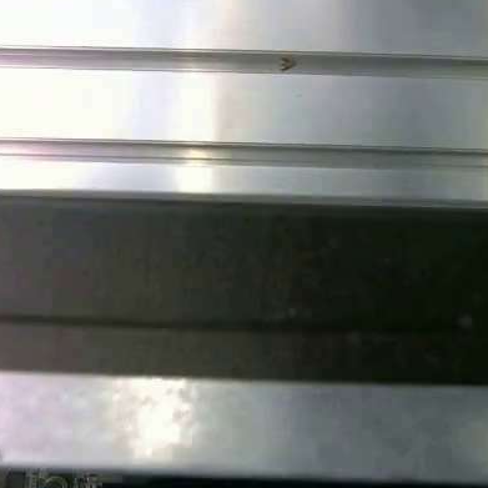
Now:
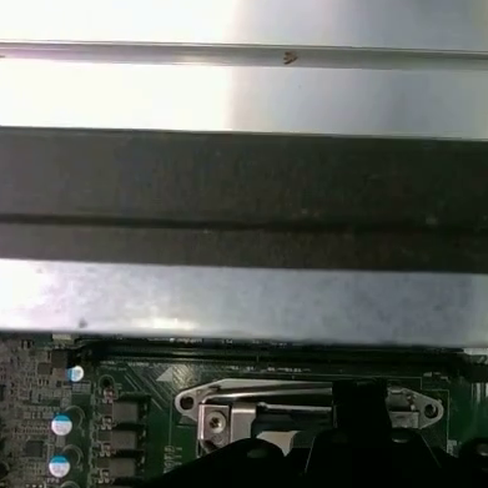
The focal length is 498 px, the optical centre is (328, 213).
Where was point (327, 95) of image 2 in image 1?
[326, 103]
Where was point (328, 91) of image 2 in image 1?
[327, 99]
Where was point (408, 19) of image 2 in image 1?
[411, 23]
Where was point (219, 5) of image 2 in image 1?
[211, 9]
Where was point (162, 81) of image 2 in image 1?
[152, 89]
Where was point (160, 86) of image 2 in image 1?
[149, 94]
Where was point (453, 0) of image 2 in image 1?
[458, 3]
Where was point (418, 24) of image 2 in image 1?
[421, 28]
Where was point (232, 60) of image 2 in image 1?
[226, 67]
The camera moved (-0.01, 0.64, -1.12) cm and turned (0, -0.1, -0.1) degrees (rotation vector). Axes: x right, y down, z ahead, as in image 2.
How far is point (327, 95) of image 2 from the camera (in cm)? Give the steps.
Same point in image 1: (326, 103)
Lens distortion: small
Corrected for the turn = (326, 103) rotated by (0, 0.1, 0.1) degrees = (327, 103)
Parallax in y = 103 - 95 = 8 px, too small to triangulate
Estimated depth ≈ 22.5 cm
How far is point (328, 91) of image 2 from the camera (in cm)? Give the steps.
Same point in image 1: (327, 99)
Lens distortion: small
Corrected for the turn = (327, 99) rotated by (0, 0.1, 0.1) degrees = (328, 99)
Parallax in y = 99 - 91 = 8 px, too small to triangulate
Estimated depth ≈ 22.5 cm
